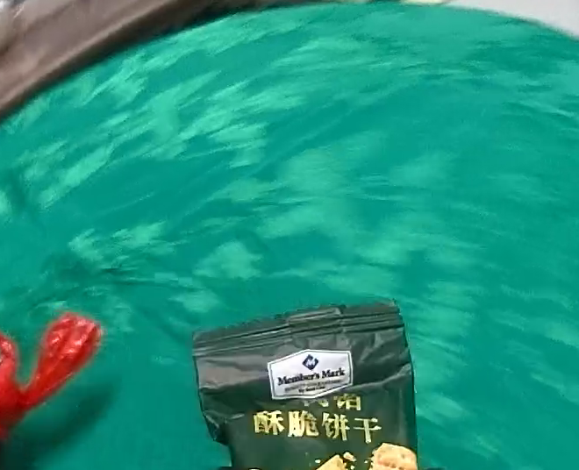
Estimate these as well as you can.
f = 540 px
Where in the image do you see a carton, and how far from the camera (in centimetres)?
I can't spot any carton.
Which one's nearer, the spot at pixel x=317, y=226 or the spot at pixel x=143, y=202?
That's the spot at pixel x=317, y=226.
Locate the green rug with one point.
x=421, y=186
dist the spot at pixel x=117, y=395 to the spot at pixel x=248, y=238?
I'd say 9.5 cm.
